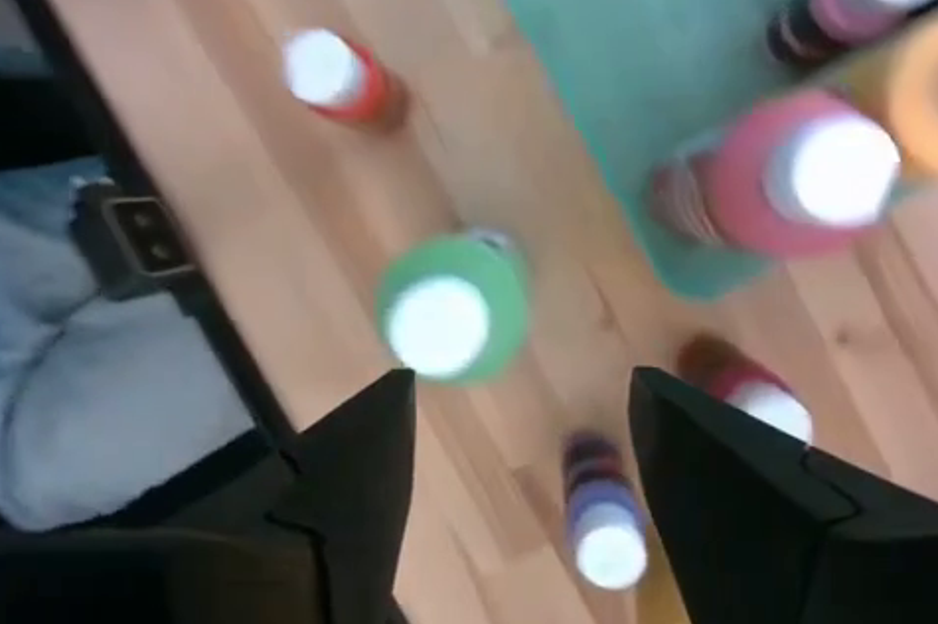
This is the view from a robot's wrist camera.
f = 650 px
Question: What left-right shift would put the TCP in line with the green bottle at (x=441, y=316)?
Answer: 2.1cm to the left

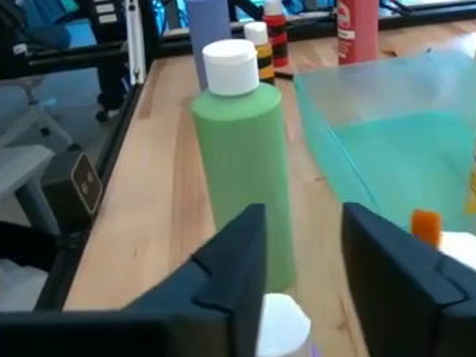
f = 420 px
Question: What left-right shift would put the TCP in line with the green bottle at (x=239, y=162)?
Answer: 2.9cm to the left

